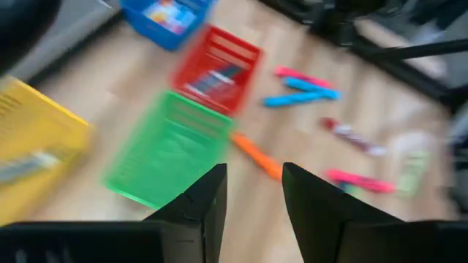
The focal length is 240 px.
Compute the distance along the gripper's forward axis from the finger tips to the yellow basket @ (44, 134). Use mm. About 195 millimetres.
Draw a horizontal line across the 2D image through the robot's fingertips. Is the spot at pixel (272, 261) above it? No.
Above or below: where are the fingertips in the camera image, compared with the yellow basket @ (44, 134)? Below.
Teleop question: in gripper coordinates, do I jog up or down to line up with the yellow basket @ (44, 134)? Down.
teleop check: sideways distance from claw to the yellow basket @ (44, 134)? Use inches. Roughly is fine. Left 10 inches.
